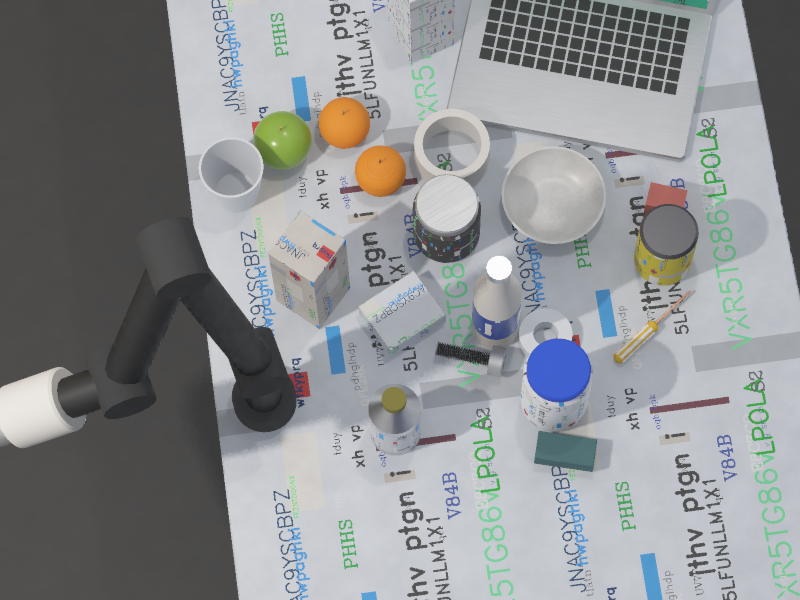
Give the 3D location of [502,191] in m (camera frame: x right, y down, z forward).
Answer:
(0.132, -0.140, 3.479)

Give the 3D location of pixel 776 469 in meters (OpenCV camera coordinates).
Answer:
(0.473, 0.213, 3.391)

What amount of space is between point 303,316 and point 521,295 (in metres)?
0.303

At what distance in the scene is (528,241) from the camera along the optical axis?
349.1cm

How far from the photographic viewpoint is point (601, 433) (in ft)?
11.182

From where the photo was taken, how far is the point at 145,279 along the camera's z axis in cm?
285.3

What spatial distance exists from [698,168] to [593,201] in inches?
5.85

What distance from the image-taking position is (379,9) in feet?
11.804

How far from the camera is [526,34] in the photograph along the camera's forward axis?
3.571 m

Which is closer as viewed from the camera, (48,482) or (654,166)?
(654,166)

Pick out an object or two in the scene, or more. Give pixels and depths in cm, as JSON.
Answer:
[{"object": "bottle", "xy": [395, 419], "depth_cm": 329.2}, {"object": "bowl", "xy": [553, 195], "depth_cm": 350.7}]

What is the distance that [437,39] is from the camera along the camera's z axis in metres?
3.537

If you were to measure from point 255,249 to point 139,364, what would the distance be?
0.573 meters

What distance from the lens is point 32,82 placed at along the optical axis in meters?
4.347

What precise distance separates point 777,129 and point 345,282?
112.9 centimetres

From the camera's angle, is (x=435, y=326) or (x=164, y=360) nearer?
(x=435, y=326)

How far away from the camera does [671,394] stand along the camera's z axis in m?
3.423
